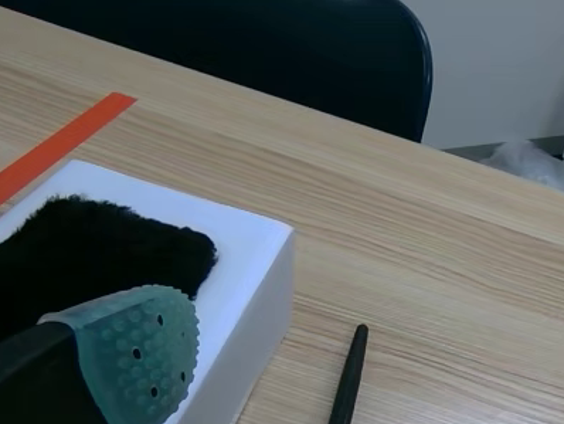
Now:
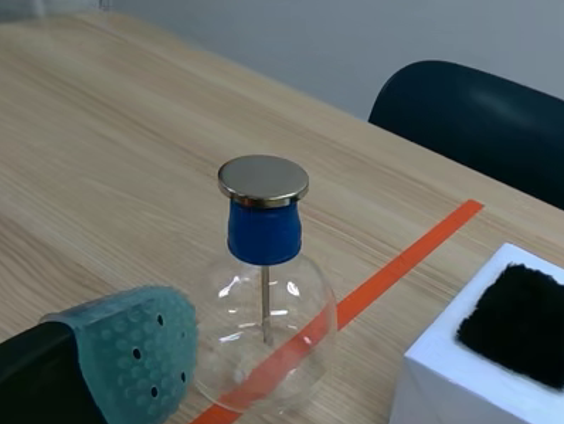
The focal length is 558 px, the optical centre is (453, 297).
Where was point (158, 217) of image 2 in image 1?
out of view
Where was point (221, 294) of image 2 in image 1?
out of view
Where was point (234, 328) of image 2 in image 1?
out of view
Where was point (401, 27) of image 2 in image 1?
out of view
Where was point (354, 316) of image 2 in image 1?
out of view
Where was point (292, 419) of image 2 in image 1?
out of view
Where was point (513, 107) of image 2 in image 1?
out of view
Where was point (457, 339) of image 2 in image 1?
out of view
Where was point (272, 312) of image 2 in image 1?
out of view
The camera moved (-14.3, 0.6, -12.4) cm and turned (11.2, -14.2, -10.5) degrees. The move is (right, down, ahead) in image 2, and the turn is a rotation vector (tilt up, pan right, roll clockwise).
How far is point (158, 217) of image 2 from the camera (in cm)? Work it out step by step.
Match in image 1: out of view, so can't triangulate
Depth ≈ 48.8 cm
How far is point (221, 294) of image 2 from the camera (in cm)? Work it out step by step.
Match in image 1: out of view, so can't triangulate
Depth ≈ 31.7 cm
